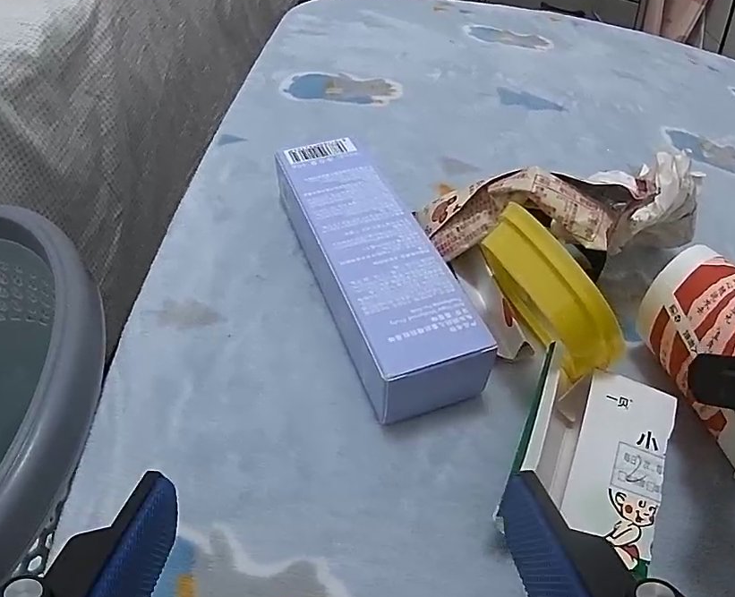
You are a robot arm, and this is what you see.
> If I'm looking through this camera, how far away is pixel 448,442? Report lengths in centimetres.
approx. 19.8 cm
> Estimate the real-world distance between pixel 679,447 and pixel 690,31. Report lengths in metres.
approx. 1.584 m
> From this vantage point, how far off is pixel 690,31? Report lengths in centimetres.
approx. 126.2 cm
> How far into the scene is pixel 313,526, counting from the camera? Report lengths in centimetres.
approx. 17.3 cm
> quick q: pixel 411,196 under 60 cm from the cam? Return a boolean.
true
